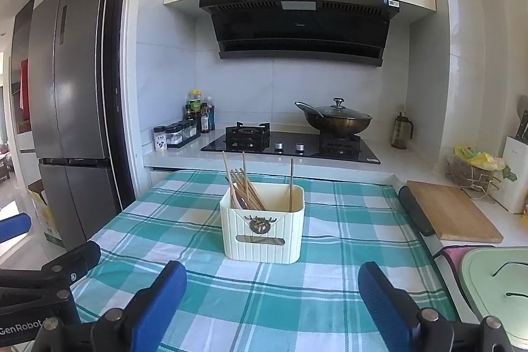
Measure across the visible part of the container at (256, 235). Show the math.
Actual size ≈ 15.9 cm
Edge pixels: (221, 220), (303, 224)
Size in pixels = √((303 - 221)² + (224 - 220)²) = 82 px
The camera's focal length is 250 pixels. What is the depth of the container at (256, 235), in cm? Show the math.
Distance = focal length · actual size / size in pixels = 250 · 15.9 / 82 = 48.5 cm
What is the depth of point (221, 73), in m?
1.33
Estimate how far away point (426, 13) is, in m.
0.74
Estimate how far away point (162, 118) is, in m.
1.09
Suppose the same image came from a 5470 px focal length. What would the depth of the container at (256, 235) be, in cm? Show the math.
Distance = focal length · actual size / size in pixels = 5470 · 15.9 / 82 = 1060.6 cm
